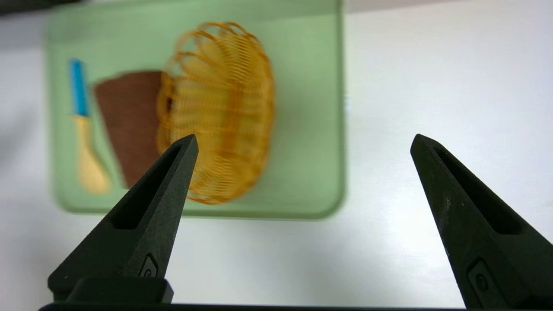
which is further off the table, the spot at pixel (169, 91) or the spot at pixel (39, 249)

The spot at pixel (169, 91).

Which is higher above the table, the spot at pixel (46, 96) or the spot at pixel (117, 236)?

The spot at pixel (117, 236).

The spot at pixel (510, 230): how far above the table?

0.232 meters.

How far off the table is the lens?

0.317 meters.

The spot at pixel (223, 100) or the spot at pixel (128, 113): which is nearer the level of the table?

The spot at pixel (223, 100).

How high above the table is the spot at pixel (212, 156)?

0.026 meters.

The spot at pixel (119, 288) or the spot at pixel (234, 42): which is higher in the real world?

The spot at pixel (119, 288).

